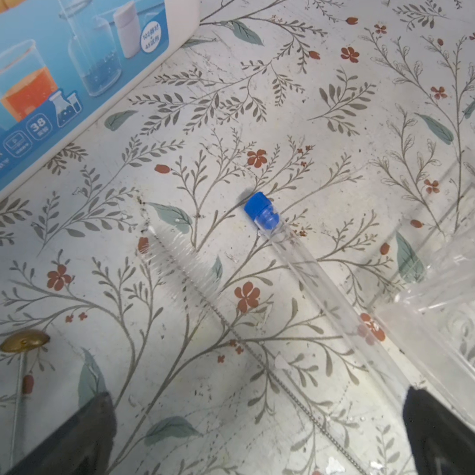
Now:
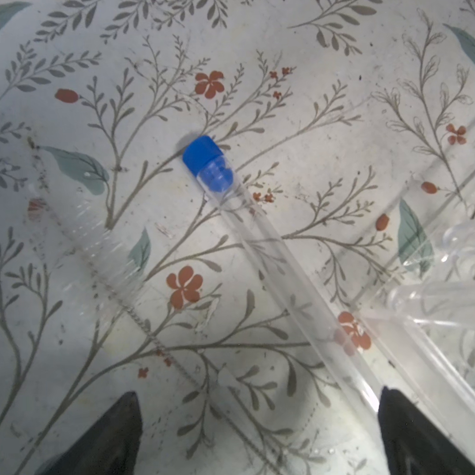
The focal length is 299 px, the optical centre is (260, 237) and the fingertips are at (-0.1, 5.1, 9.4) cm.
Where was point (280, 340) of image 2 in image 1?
[318, 334]
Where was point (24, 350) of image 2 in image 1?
[137, 343]
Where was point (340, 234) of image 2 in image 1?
[355, 257]
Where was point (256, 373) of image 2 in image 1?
[302, 359]
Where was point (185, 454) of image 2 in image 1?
[254, 420]
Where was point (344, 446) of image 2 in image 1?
[372, 415]
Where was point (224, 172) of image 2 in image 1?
[273, 215]
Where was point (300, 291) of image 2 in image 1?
[330, 298]
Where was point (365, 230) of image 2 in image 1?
[372, 254]
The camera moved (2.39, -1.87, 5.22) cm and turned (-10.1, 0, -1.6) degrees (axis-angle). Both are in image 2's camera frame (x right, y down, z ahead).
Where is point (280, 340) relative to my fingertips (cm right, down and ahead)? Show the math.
Match in image 1: (318, 334)
Lens distortion: small
Corrected for the turn = (318, 334) rotated by (10.1, 0, 1.6) degrees = (314, 280)
Disparity in y = 280 - 340 = -60 px
Pixels from centre = 280 - 237 = 43 px
Depth = (focal length × move down - pixels from centre × move ahead) / disparity = (299 × (-1.87) - 43 × 5.22) / (-60) = (-559.13 - 224.46) / (-60) = -783.59 / (-60) = 13.1 cm
Right of the camera ≈ 0.8 cm
Down from the camera ≈ 4.2 cm
Offset = (right, down, depth) - fingertips = (0.8, 4.2, 13.1) - (-0.1, 5.1, 9.4) = (0.9, -0.9, 3.7) cm
Between the fingers? no
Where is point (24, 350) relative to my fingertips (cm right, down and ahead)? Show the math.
Match in image 1: (137, 343)
Lens distortion: small
Corrected for the turn = (137, 343) rotated by (10.1, 0, 1.6) degrees = (140, 283)
Disparity in x = 140 - 24 = 116 px
Pixels from centre = 140 - 260 = -120 px
Depth = (focal length × move right - pixels from centre × move ahead) / disparity = (299 × 2.39 - (-120) × 5.22) / 116 = (714.61 - (-626.4)) / 116 = 1341.01 / 116 = 11.6 cm
Right of the camera ≈ -9.2 cm
Down from the camera ≈ 4.1 cm
Offset = (right, down, depth) - fingertips = (-9.2, 4.1, 11.6) - (-0.1, 5.1, 9.4) = (-9.1, -1.0, 2.2) cm
Between the fingers? no
